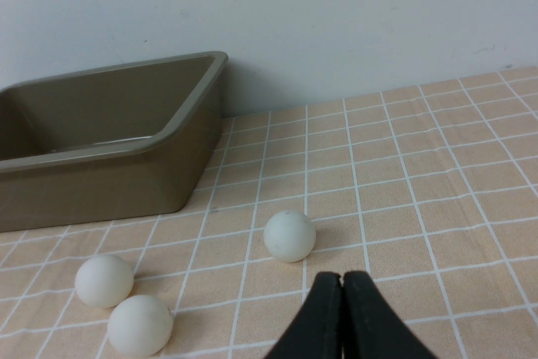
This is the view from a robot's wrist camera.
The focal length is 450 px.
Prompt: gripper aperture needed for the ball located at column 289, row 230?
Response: About 3.9 centimeters across.

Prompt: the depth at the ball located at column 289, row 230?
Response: Somewhere near 33.0 centimeters.

